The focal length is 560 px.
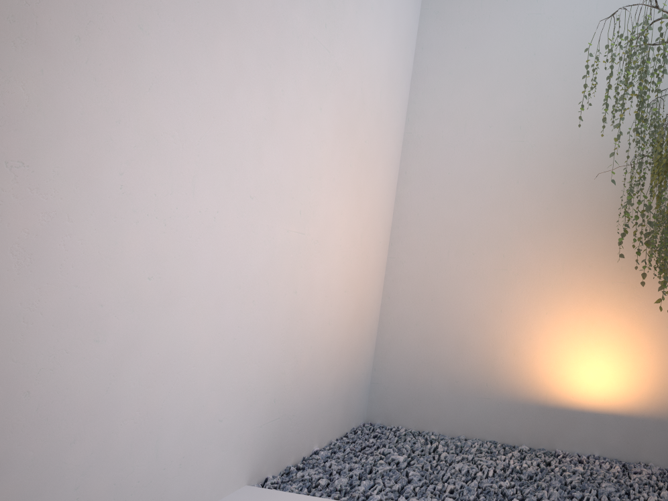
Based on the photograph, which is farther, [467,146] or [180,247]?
[467,146]

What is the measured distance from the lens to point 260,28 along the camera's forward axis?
2.35m

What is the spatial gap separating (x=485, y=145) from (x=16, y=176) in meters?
2.87

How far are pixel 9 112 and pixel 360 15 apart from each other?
2.07 metres

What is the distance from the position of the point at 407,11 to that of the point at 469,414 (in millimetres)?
2705

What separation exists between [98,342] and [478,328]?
2.48 meters

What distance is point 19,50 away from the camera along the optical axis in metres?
1.53

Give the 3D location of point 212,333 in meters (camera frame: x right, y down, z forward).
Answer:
(-0.42, 0.31, 2.26)

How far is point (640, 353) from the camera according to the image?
10.6 feet

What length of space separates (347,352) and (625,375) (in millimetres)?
1784

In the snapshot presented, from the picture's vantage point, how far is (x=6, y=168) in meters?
1.52

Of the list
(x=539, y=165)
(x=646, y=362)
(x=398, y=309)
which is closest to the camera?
(x=646, y=362)

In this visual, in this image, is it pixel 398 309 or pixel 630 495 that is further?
pixel 398 309

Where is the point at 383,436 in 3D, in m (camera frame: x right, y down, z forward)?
(0.32, 1.18, 3.57)

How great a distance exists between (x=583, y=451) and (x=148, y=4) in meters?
3.25

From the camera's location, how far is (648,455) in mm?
3157

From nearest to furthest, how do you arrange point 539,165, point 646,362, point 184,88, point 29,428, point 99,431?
1. point 29,428
2. point 99,431
3. point 184,88
4. point 646,362
5. point 539,165

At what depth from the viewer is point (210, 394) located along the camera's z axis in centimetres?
229

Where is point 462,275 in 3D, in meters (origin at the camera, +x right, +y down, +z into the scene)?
(0.85, 0.17, 3.76)

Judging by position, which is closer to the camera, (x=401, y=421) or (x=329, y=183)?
(x=329, y=183)

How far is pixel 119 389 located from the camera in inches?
73.9

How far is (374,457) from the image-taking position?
317 centimetres

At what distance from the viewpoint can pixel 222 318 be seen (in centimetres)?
231
